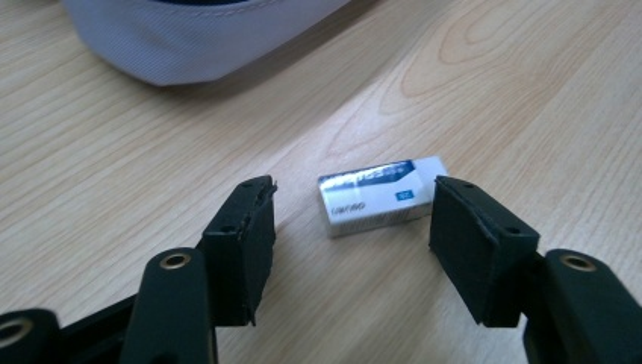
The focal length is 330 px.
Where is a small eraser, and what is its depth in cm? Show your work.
Location: (382, 196)
Edge pixels: (379, 166), (391, 224)
Apparent span = √((391 − 379)² + (224 − 166)²) = 59 px
True span ≈ 2.0 cm
Depth = focal length × true span / apparent span = 330 × 2.0 / 59 = 11.2 cm
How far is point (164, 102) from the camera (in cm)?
14.0
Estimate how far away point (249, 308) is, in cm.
6.9
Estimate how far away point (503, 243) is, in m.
0.064
